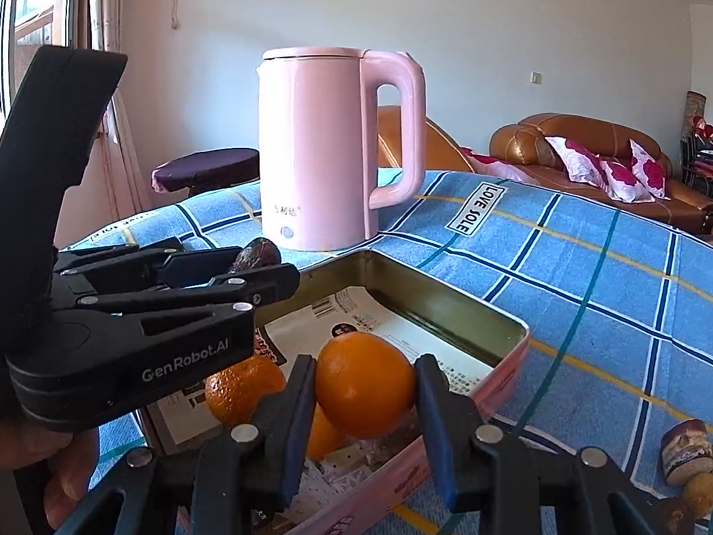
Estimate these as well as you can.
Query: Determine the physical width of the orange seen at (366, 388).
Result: 3 centimetres
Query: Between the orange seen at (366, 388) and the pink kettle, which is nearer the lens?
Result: the orange
